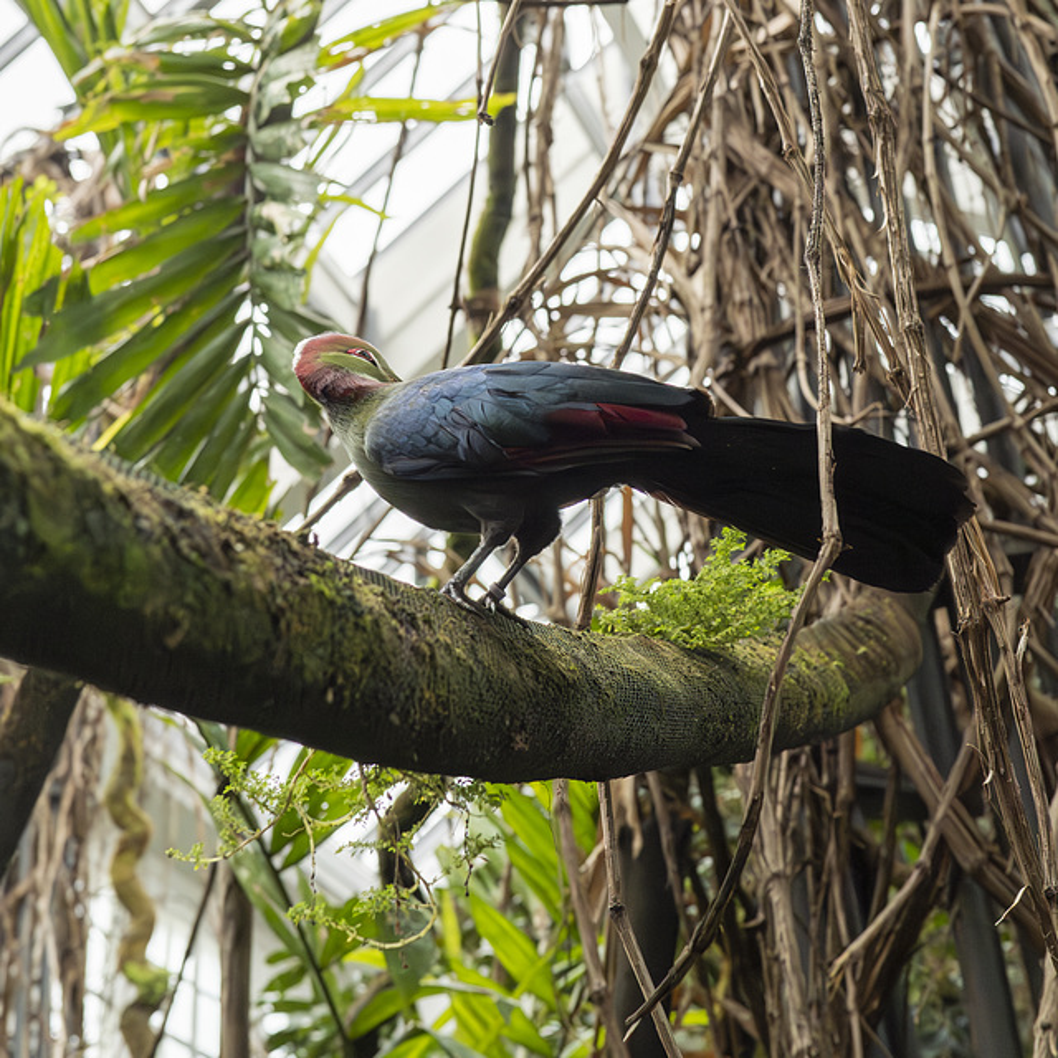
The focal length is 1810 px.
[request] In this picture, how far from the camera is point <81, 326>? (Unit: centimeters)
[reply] roughly 151.2 cm
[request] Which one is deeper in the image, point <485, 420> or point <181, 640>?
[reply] point <485, 420>
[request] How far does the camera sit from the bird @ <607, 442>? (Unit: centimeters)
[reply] roughly 109.0 cm
